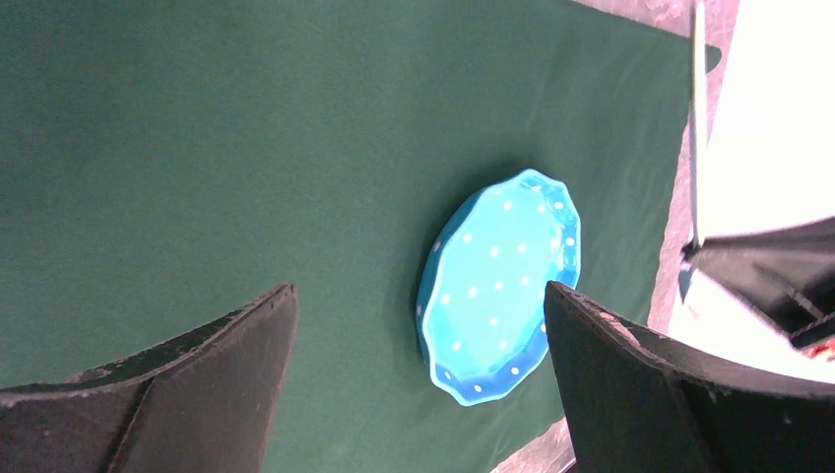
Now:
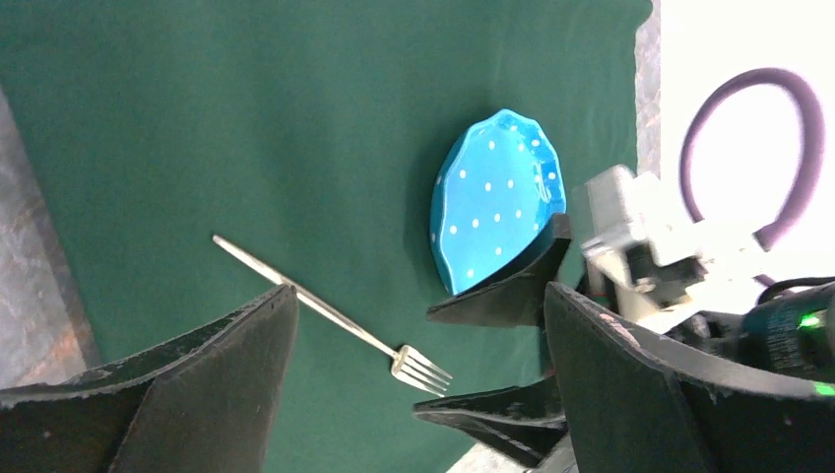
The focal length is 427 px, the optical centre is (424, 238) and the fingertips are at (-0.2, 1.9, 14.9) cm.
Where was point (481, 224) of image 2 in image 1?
[478, 292]
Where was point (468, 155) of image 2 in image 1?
[477, 215]
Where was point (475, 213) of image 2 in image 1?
[473, 280]
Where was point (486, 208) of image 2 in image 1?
[488, 275]
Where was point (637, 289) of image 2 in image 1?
out of view
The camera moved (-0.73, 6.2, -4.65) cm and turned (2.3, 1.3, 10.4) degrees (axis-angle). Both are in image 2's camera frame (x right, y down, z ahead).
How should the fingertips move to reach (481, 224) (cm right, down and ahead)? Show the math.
In image 1: (478, 292)
Lens distortion: small
Without the rotation = (478, 292) rotated by (-2.3, -1.3, -10.4) degrees = (479, 299)
Disparity in y = 299 - 224 = 75 px
Pixels from centre = 299 - 238 = 61 px
Depth = (focal length × move down - pixels from centre × move ahead) / disparity = (427 × 6.2 - 61 × (-4.65)) / 75 = (2647.4 - (-283.65)) / 75 = 2931.05 / 75 = 39.1 cm
Right of the camera = (x - centre x) × depth / focal length = (481 - 424) × 39.1 / 427 = 5.2 cm
Down from the camera = (y - centre y) × depth / focal length = (224 - 238) × 39.1 / 427 = -1.3 cm
Offset = (right, down, depth) - fingertips = (5.2, -1.3, 39.1) - (-0.2, 1.9, 14.9) = (5.4, -3.2, 24.2) cm
Between the fingers? no
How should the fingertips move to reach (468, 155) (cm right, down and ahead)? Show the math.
In image 1: (477, 215)
Lens distortion: small
Without the rotation = (477, 215) rotated by (-2.3, -1.3, -10.4) degrees = (464, 224)
Disparity in y = 224 - 155 = 69 px
Pixels from centre = 224 - 238 = -14 px
Depth = (focal length × move down - pixels from centre × move ahead) / disparity = (427 × 6.2 - (-14) × (-4.65)) / 69 = (2647.4 - 65.1) / 69 = 2582.3 / 69 = 37.4 cm
Right of the camera = (x - centre x) × depth / focal length = (468 - 424) × 37.4 / 427 = 3.9 cm
Down from the camera = (y - centre y) × depth / focal length = (155 - 238) × 37.4 / 427 = -7.3 cm
Offset = (right, down, depth) - fingertips = (3.9, -7.3, 37.4) - (-0.2, 1.9, 14.9) = (4.1, -9.2, 22.5) cm
Between the fingers? no
